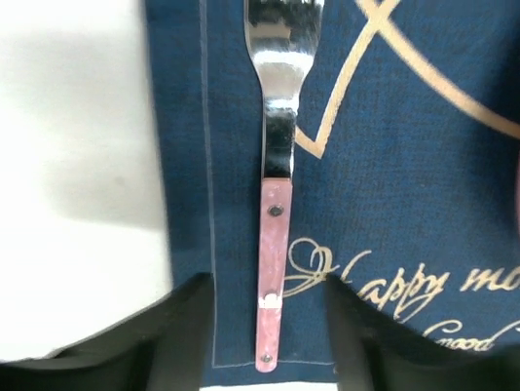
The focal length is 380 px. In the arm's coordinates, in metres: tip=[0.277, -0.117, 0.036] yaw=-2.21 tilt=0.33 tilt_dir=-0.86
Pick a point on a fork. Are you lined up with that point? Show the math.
Fork: at (283, 28)
Going straight down, the gripper lands at: (266, 256)
Error right in the image: about 0.007 m
Error up in the image: about 0.086 m
Image right, in the arm's axes = (cos(yaw), sin(yaw)) = (cos(-2.21), sin(-2.21)) = (-0.597, -0.803)
Image up, in the arm's axes = (-sin(yaw), cos(yaw)) = (0.803, -0.597)
Move = error right * image right + error up * image up = 0.007 * (-0.597, -0.803) + 0.086 * (0.803, -0.597) = (0.065, -0.057) m
Target = tip + move = (0.277, -0.117) + (0.065, -0.057) = (0.342, -0.174) m
Length of the move = sqrt(0.065^2 + (-0.057)^2) = 0.086 m
Lined up (within 0.02 m)? 0.086 >= 0.02, so no
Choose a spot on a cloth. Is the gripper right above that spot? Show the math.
Cloth: at (420, 92)
Going straight down, the gripper lands at: (266, 256)
Error right in the image: about 0.055 m
Error up in the image: about 0.066 m
Image right, in the arm's axes = (cos(yaw), sin(yaw)) = (cos(-2.21), sin(-2.21)) = (-0.597, -0.803)
Image up, in the arm's axes = (-sin(yaw), cos(yaw)) = (0.803, -0.597)
Move = error right * image right + error up * image up = 0.055 * (-0.597, -0.803) + 0.066 * (0.803, -0.597) = (0.020, -0.084) m
Target = tip + move = (0.277, -0.117) + (0.020, -0.084) = (0.297, -0.201) m
Length of the move = sqrt(0.020^2 + (-0.084)^2) = 0.086 m
Lined up (within 0.02 m)? 0.086 >= 0.02, so no
